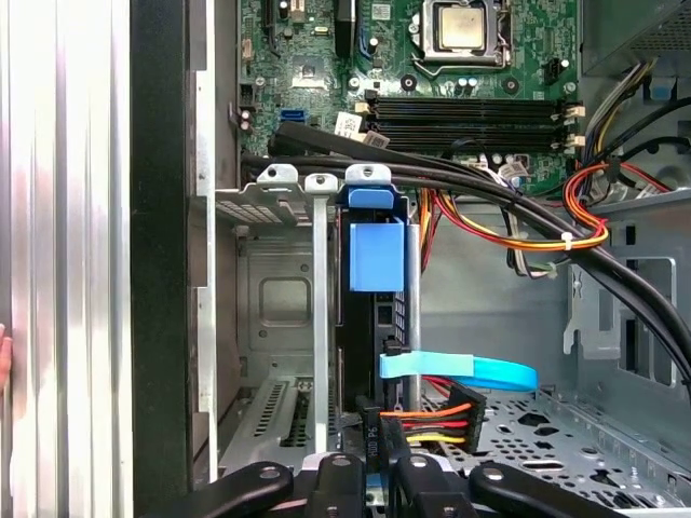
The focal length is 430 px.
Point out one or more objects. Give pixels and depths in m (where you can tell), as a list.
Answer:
- disk [373,324]: 0.168 m
- metal drive cage [275,301]: 0.314 m
- light blue data cable [475,372]

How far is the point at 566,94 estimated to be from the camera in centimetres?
30.9

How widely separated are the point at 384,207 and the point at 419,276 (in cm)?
3.3

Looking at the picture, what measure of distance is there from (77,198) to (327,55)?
0.689ft

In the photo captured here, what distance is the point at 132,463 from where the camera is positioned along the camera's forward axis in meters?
0.142

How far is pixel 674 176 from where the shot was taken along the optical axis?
32.3 centimetres

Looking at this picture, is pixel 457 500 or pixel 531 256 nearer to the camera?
pixel 457 500

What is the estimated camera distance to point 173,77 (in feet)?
0.466

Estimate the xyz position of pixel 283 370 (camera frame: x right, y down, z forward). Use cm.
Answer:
(-4.6, 7.8, 31.3)

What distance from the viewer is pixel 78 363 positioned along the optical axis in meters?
0.313

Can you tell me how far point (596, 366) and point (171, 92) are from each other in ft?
1.004

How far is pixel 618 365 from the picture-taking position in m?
0.272

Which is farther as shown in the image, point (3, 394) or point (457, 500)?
point (3, 394)

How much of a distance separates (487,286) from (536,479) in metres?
0.235

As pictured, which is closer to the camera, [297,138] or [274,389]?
[297,138]

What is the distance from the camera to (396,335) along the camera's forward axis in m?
0.168

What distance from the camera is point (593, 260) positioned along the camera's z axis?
0.229 m

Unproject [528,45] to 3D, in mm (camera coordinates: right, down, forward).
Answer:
(134, -160, 309)
